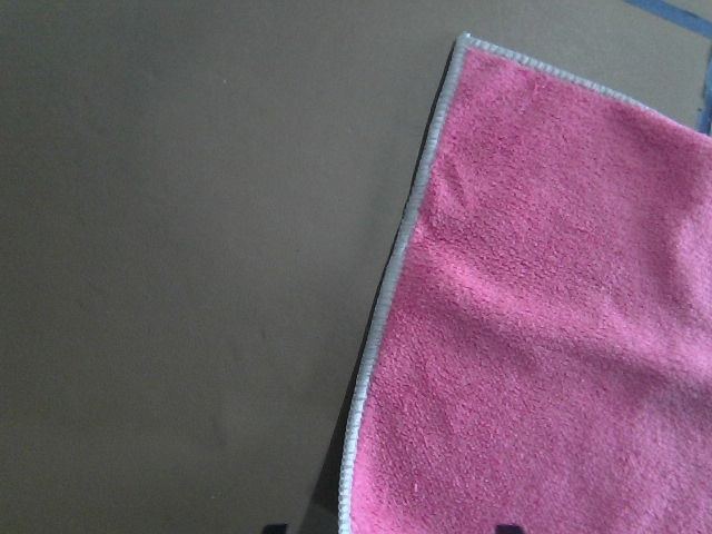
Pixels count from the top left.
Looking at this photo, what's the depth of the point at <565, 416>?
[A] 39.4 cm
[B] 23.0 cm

B

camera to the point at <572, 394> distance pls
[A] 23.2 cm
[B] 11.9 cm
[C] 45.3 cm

A

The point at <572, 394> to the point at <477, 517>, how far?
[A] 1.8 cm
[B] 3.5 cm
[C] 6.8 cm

C

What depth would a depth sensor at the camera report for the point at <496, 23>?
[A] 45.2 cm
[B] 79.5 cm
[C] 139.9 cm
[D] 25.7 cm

D

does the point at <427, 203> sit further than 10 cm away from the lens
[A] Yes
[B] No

A

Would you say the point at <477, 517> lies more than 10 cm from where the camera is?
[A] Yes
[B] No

A

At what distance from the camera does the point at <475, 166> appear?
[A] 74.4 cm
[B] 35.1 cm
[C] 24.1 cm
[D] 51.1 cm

C

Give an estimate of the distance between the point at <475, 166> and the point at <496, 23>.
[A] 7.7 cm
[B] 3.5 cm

A

